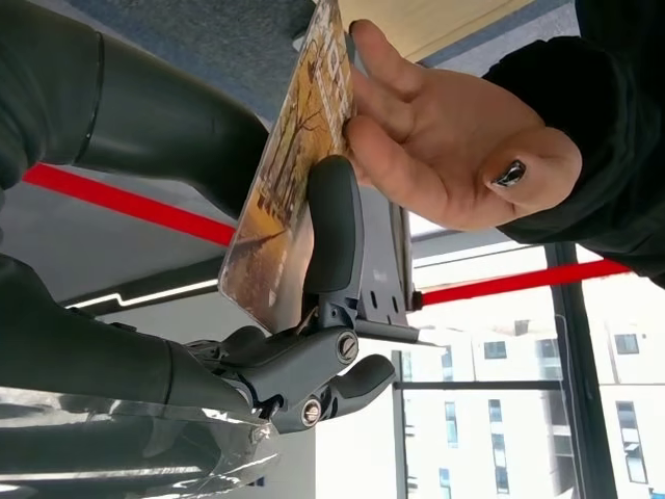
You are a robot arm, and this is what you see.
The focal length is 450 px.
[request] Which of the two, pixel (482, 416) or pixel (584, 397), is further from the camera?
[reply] pixel (482, 416)
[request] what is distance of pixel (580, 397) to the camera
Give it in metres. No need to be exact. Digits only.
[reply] 3.1
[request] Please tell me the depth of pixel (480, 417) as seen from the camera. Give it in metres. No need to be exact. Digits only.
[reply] 3.7
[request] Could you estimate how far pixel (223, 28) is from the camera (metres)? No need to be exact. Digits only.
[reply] 1.5
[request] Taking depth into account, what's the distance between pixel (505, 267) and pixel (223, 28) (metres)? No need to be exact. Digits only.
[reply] 3.1
